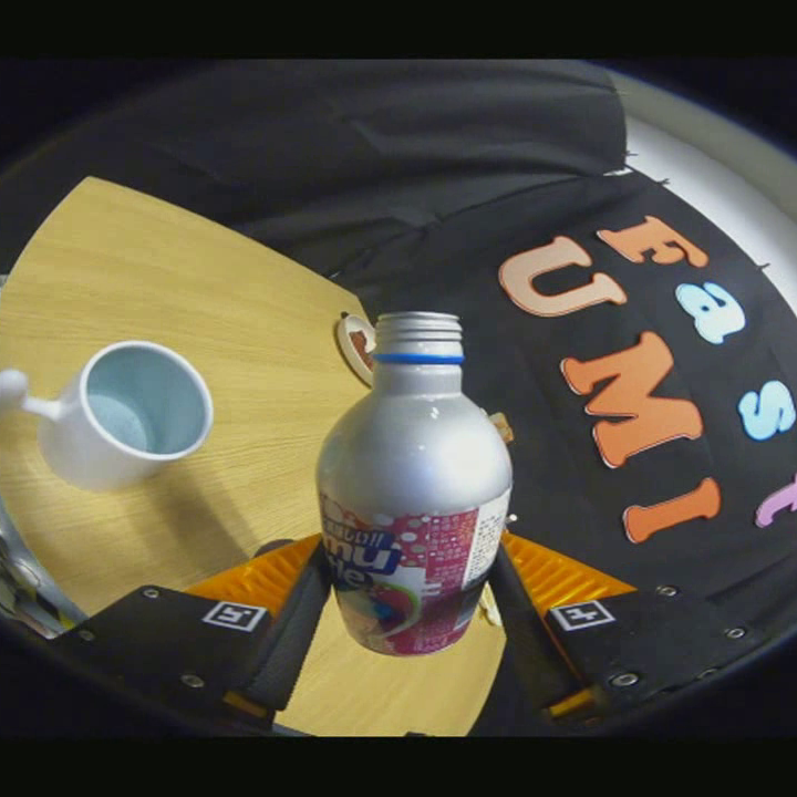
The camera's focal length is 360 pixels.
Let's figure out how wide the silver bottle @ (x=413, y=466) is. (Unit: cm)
6.2 centimetres
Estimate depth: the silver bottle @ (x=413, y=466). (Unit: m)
0.099 metres
